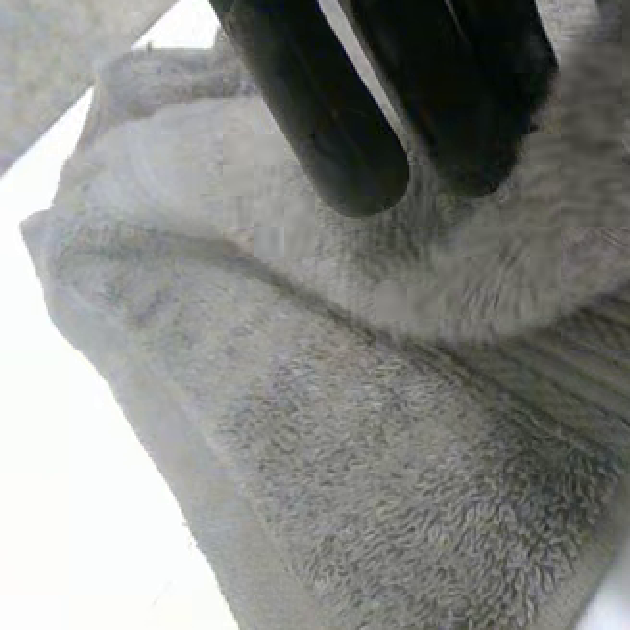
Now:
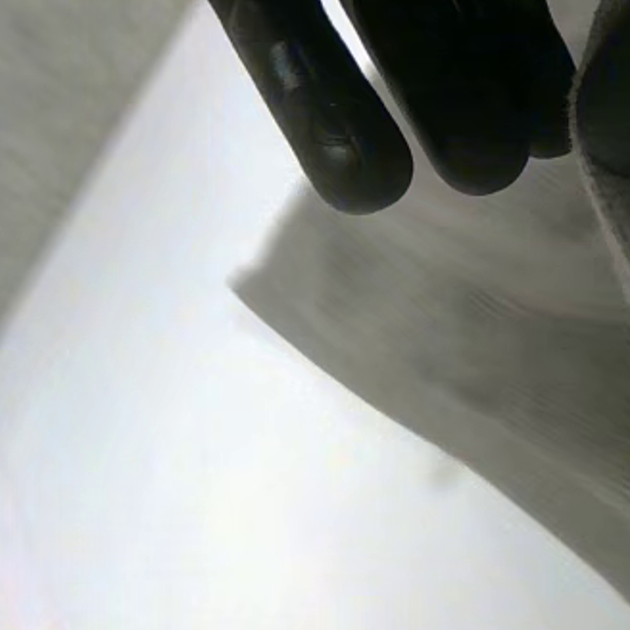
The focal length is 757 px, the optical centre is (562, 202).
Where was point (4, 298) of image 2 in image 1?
out of view
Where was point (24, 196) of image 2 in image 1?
out of view
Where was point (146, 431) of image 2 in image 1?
out of view
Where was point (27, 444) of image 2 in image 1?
out of view
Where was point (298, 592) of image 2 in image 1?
out of view
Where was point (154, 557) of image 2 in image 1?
out of view
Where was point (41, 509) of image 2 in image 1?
out of view
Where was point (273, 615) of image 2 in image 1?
out of view
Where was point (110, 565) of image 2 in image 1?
out of view
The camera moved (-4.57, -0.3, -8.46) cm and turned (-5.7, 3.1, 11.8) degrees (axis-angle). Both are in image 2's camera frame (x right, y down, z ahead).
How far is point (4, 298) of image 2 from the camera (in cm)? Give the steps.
In image 1: out of view, so can't triangulate
Depth ≈ 65.4 cm
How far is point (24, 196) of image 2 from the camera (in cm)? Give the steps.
In image 1: out of view, so can't triangulate
Depth ≈ 64.8 cm
